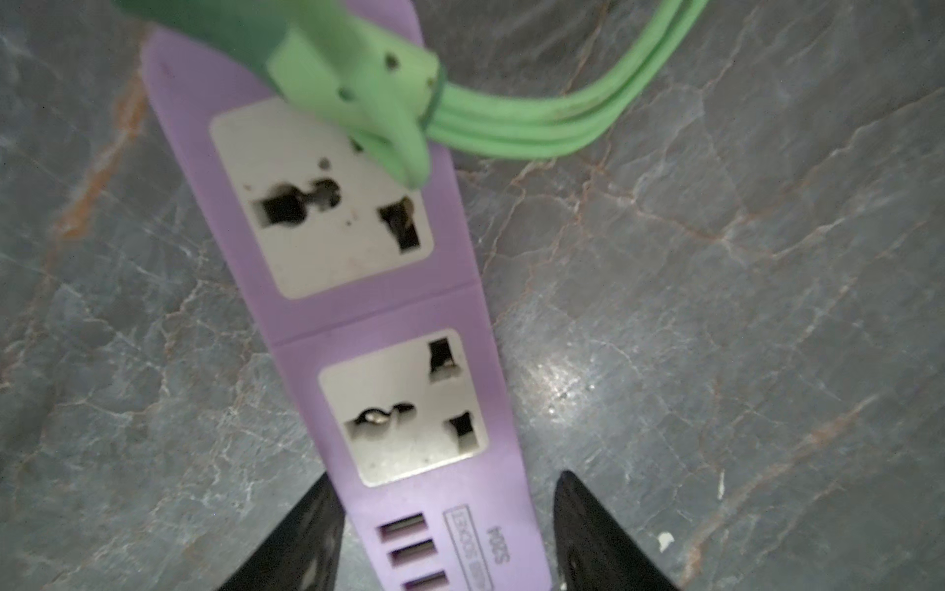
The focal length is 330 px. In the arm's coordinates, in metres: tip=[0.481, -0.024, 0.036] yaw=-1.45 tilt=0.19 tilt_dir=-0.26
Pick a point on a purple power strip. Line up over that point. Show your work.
Purple power strip: at (470, 499)
Spot straight below the gripper: (449, 483)
Error right in the image ≈ 0.006 m
Error up in the image ≈ -0.003 m
Image right, in the arm's axes = (cos(yaw), sin(yaw)) = (cos(-1.45), sin(-1.45)) = (0.121, -0.993)
Image up, in the arm's axes = (-sin(yaw), cos(yaw)) = (0.993, 0.121)
Move = error right × image right + error up × image up = 0.006 × (0.121, -0.993) + (-0.003) × (0.993, 0.121) = (-0.002, -0.006) m
New position = tip + move = (0.481, -0.024) + (-0.002, -0.006) = (0.479, -0.030) m
Length of the move = √((-0.002)² + (-0.006)²) = 0.006 m
Lined up to begin with (within 0.02 m)? 0.006 < 0.02, so yes
